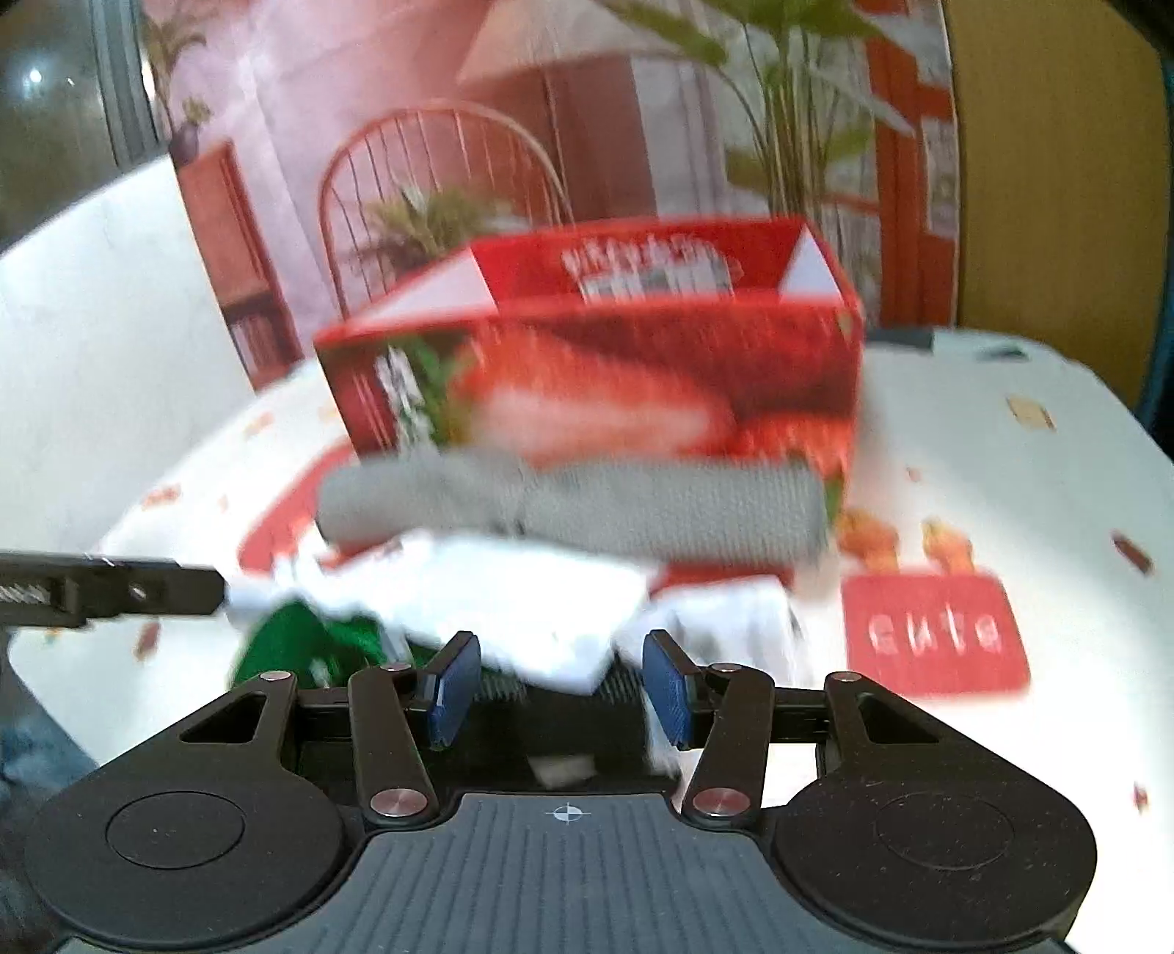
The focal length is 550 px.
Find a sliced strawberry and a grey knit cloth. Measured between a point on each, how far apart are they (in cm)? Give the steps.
Sliced strawberry: at (544, 398), depth ≈ 28.2 cm
Grey knit cloth: at (674, 511), depth ≈ 25.8 cm
Offset in the image plane ≈ 8.6 cm
Depth offset = 28.2 − 25.8 = 2.4 cm
Total distance = √(offset in the image plane² + depth offset²) = √(8.6² + 2.4²) = 8.9 cm
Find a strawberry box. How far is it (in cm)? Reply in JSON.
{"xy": [706, 336], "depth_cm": 23.2}
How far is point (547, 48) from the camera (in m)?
0.492
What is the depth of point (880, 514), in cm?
28.0
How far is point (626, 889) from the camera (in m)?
0.045
